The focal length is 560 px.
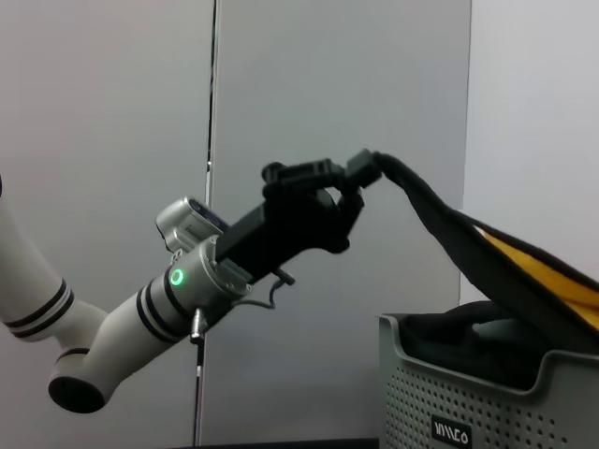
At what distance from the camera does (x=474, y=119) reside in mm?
839

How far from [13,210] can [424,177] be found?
54.6cm

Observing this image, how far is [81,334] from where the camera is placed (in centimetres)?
49.6

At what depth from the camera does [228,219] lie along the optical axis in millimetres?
751

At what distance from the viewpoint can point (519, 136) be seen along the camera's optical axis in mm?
756

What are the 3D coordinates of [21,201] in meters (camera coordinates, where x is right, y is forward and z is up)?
(-0.341, 0.685, 0.030)

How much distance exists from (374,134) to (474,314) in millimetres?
331

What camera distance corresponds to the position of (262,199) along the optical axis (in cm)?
76.5

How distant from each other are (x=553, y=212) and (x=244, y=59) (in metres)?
0.439

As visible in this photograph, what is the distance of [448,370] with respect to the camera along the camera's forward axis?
491 mm

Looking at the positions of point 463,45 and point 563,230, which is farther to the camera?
point 463,45

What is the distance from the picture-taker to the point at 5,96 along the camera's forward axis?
0.682m

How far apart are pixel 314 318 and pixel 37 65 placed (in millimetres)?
474

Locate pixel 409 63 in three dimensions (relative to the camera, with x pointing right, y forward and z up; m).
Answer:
(0.150, 0.822, 0.236)

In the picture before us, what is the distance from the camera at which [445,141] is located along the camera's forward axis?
0.841 meters

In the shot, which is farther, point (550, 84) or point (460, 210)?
point (460, 210)

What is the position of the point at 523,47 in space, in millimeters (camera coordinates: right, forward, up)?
(288, 758, 237)

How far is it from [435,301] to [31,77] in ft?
2.016

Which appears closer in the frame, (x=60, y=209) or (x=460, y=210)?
(x=60, y=209)

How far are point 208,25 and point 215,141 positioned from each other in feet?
0.493

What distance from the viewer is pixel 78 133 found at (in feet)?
2.306
